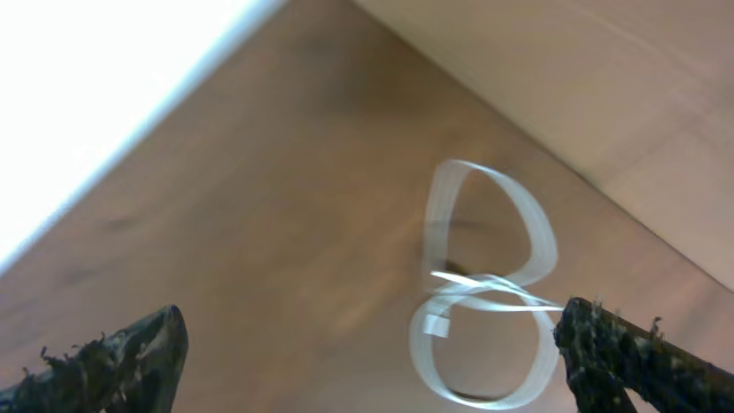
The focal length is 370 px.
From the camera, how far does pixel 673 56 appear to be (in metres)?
0.194

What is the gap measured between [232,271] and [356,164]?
173mm

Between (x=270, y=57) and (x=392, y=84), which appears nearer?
(x=392, y=84)

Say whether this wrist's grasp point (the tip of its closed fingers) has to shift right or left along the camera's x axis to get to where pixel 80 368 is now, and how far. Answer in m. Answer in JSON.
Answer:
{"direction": "left", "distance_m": 0.050}

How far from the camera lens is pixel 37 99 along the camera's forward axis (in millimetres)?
356

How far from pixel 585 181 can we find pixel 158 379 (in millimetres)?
365

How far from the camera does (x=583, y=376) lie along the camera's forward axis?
8.5 centimetres

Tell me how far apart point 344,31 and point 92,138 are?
31.5 cm

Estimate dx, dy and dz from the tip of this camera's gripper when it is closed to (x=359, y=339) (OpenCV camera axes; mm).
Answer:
(-4, 92, 257)

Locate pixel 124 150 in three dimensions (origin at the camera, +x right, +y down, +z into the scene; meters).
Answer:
(-0.298, -0.067, 0.460)

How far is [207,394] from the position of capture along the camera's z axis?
37.0 cm

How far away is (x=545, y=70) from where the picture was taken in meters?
0.283

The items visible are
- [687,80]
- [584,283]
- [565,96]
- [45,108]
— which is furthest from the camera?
[45,108]

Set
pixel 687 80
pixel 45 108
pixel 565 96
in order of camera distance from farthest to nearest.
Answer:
pixel 45 108, pixel 565 96, pixel 687 80

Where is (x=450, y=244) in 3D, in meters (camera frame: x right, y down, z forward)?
(0.082, 0.038, 0.354)

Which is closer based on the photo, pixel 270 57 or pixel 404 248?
pixel 404 248

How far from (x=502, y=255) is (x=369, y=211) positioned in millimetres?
133

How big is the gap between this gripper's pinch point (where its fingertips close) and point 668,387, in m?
0.061

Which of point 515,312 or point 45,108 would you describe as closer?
point 515,312

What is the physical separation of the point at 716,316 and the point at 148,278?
537mm

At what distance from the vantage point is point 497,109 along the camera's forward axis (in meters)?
0.372

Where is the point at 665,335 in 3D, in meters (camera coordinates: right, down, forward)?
(0.247, 0.107, 0.302)

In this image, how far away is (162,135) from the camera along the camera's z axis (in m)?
0.454

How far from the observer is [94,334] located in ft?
1.352

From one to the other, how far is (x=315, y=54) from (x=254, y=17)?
0.330 feet

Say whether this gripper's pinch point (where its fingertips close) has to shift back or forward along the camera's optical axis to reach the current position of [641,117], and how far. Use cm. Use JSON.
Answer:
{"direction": "forward", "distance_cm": 15.1}

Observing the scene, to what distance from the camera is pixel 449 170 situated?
1.212ft
